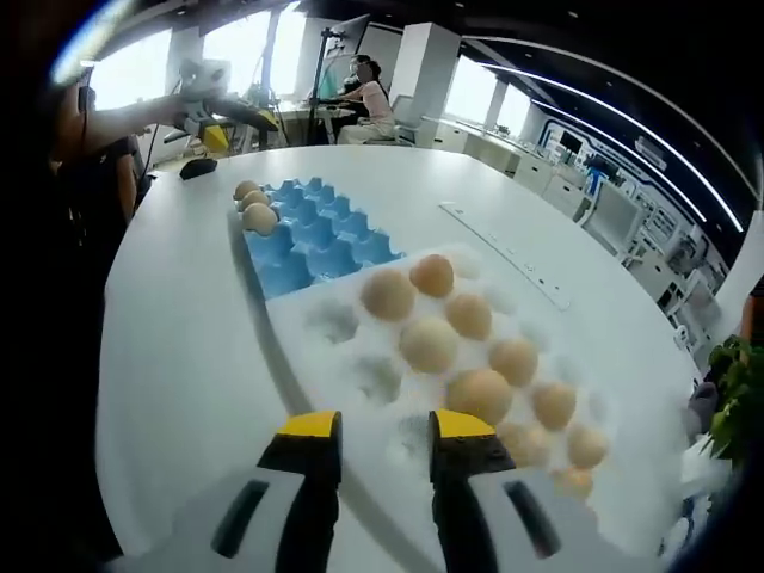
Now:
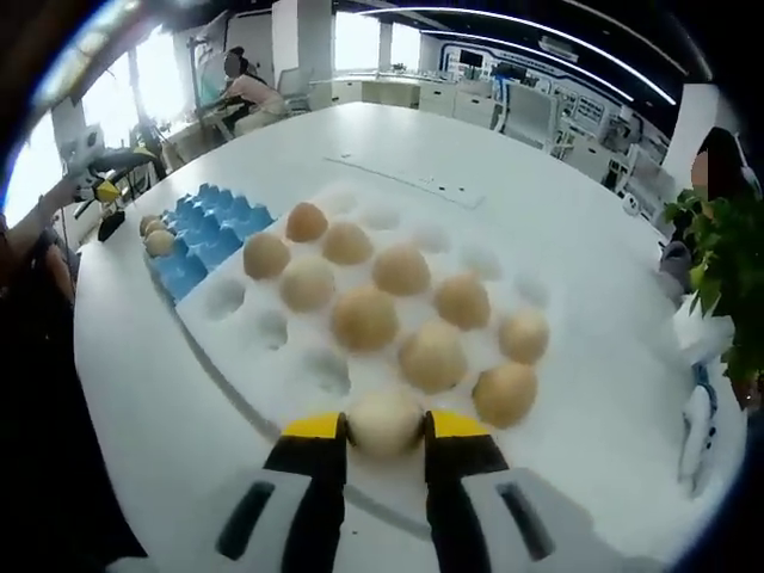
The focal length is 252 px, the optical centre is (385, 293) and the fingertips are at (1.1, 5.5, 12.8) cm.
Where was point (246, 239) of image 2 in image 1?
[368, 265]
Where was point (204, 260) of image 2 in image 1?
[310, 264]
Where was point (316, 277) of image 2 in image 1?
[444, 343]
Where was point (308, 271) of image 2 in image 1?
[440, 335]
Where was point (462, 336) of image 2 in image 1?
[547, 435]
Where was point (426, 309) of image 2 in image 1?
[526, 405]
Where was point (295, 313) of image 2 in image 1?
[412, 371]
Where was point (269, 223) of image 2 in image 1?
[390, 257]
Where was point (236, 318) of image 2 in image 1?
[342, 349]
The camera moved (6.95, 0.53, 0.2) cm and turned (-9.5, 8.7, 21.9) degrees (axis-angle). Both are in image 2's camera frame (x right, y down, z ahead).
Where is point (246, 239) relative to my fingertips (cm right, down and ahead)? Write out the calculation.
Match in image 1: (368, 265)
Lens distortion: too large to triangulate
Estimated depth ≈ 21.5 cm
Right of the camera ≈ -13.6 cm
Down from the camera ≈ -5.3 cm
Offset = (right, down, depth) - fingertips = (-13.6, -5.3, 21.5) - (1.1, 5.5, 12.8) = (-14.7, -10.8, 8.7) cm
Is that point where the fingertips would close? no
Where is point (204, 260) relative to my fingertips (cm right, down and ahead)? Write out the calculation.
Match in image 1: (310, 264)
Lens distortion: too large to triangulate
Estimated depth ≈ 20.1 cm
Right of the camera ≈ -17.9 cm
Down from the camera ≈ -3.3 cm
Offset = (right, down, depth) - fingertips = (-17.9, -3.3, 20.1) - (1.1, 5.5, 12.8) = (-19.0, -8.8, 7.3) cm
Is that point where the fingertips would close? no
